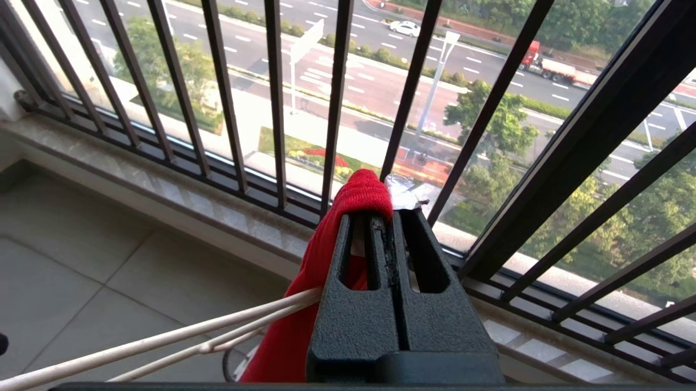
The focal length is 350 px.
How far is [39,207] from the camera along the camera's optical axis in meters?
0.987

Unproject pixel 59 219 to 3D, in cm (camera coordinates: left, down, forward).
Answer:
(80.8, 6.8, 97.0)

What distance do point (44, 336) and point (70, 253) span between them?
8.39 inches

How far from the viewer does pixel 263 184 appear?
86.8cm

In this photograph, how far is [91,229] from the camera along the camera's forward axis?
96.5 centimetres

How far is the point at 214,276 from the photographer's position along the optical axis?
934 millimetres

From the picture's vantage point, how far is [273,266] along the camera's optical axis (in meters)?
0.952

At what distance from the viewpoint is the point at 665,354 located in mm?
700

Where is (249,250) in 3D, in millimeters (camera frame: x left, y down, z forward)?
(273, 152, 959)

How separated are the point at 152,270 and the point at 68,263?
211 mm

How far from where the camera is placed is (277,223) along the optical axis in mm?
930

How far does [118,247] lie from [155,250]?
3.80 inches

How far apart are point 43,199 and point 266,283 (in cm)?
70.1

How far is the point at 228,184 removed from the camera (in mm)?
904
